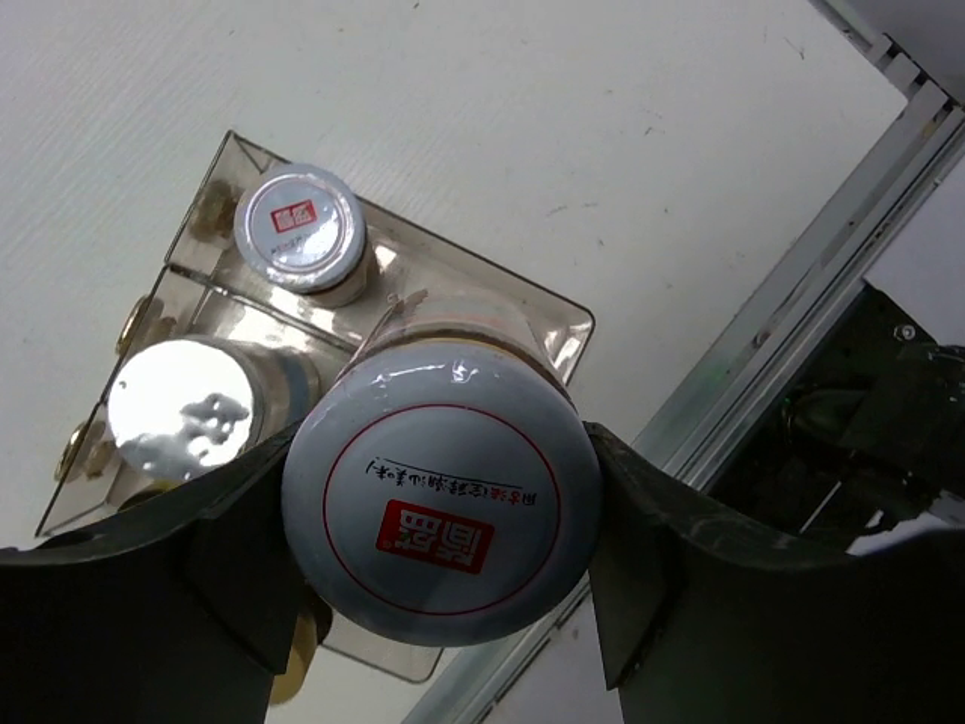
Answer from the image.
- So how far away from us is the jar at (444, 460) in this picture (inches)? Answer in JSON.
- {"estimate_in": 4.2}
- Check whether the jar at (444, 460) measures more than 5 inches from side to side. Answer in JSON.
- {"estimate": false}
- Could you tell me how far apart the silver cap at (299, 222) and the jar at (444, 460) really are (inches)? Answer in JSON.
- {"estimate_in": 8.4}
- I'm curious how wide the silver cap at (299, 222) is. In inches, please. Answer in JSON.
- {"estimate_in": 2.4}
